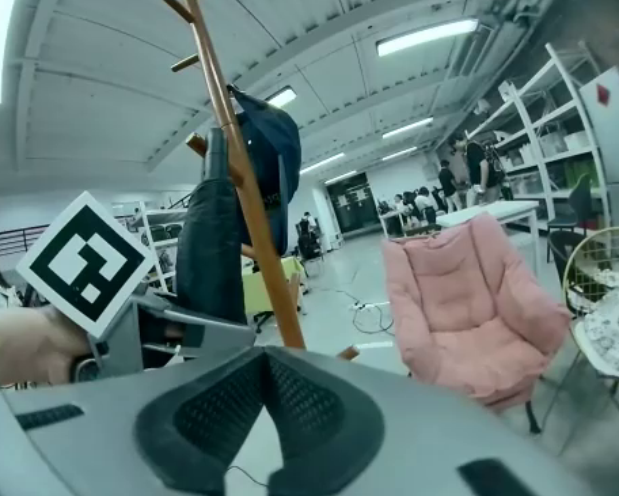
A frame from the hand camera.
the point at x=308, y=195 or the point at x=154, y=68 nearer to camera
Answer in a sentence.

The point at x=154, y=68 is closer.

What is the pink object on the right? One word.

Chair

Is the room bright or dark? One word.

Bright

Can you tell how much farther the camera is from the point at x=312, y=97 than from the rack located at x=246, y=195? Tell me briefly.

2.33 meters, approximately.

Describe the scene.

A gripper is held in a large indoor workspace with a white ceiling and long ceiling lights. A wooden stand with dark items hanging from it is in front, next to a padded seat. Shelves, tables and a group of people are in the background.

What's the camera's distance to the point at x=270, y=86? Tell me briefly.

Around 2.04 meters.

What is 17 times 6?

17 times 6 is 102.

